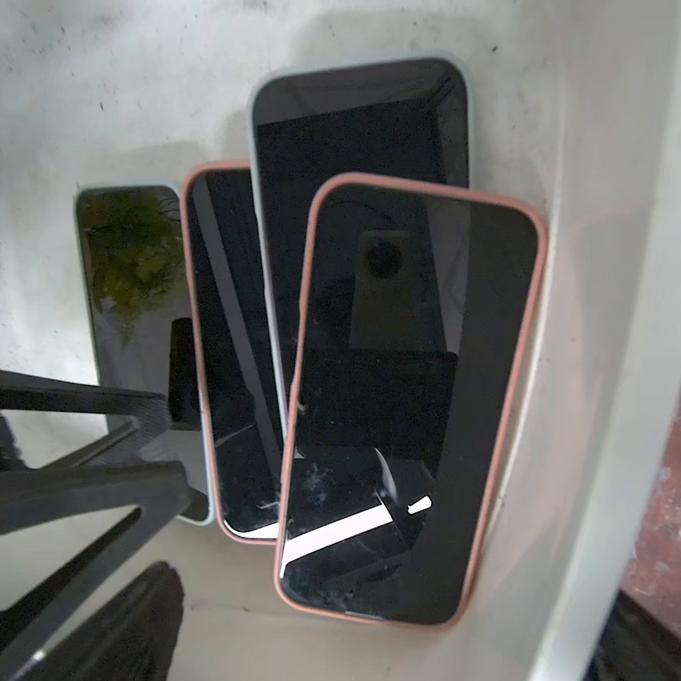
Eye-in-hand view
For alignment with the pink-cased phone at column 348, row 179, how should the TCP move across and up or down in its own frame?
left: 7 mm, then up: 78 mm
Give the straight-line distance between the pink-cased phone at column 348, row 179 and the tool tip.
approx. 104 mm
